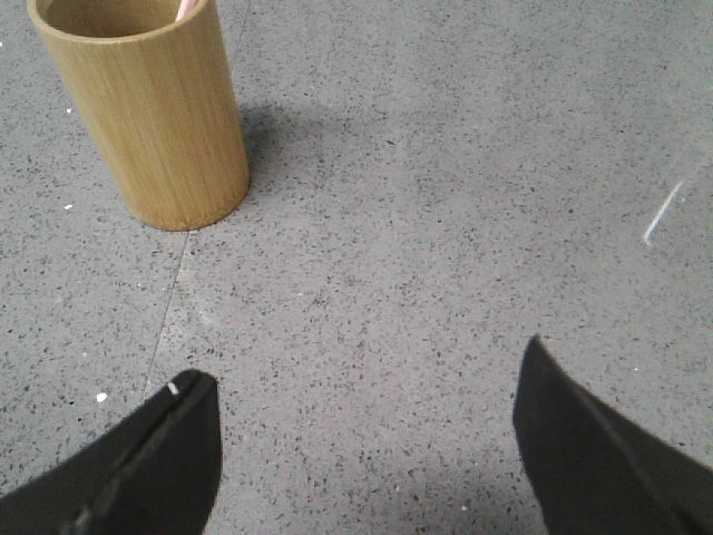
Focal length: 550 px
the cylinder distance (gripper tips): 7.7 in
